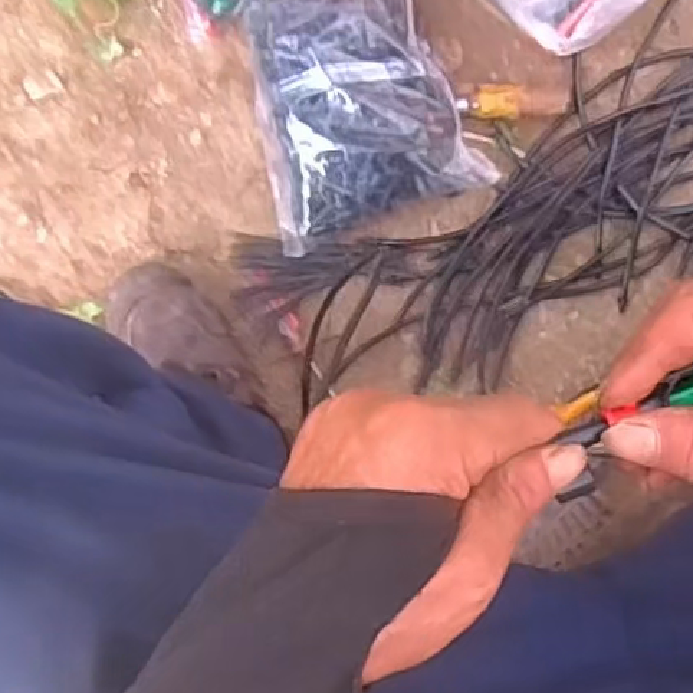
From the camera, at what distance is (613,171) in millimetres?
729

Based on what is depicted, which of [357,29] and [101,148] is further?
[101,148]

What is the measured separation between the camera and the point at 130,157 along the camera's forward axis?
842 millimetres

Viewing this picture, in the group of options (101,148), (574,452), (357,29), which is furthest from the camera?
(101,148)

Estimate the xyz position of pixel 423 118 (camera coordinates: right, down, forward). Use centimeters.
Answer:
(6.9, -18.8, 74.8)

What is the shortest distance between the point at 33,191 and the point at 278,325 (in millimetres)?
250

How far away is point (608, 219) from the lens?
0.755m

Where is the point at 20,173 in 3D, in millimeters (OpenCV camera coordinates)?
(-282, -149, 845)

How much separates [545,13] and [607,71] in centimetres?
7.3

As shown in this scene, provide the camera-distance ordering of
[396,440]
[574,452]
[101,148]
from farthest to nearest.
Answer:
[101,148]
[574,452]
[396,440]

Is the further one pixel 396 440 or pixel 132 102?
pixel 132 102

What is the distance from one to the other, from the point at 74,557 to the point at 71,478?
2.9 cm

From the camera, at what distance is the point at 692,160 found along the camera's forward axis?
2.378 feet

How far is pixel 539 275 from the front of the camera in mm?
753

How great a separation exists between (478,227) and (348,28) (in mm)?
190

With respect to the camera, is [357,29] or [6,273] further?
[6,273]

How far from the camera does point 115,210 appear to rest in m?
0.828

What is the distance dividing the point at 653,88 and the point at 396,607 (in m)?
0.635

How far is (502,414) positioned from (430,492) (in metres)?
0.036

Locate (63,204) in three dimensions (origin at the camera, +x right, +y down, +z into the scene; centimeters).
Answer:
(-24.4, -12.1, 83.4)

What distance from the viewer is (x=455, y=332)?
0.783 meters

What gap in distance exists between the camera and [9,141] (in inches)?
33.44

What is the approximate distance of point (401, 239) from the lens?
80.3 centimetres
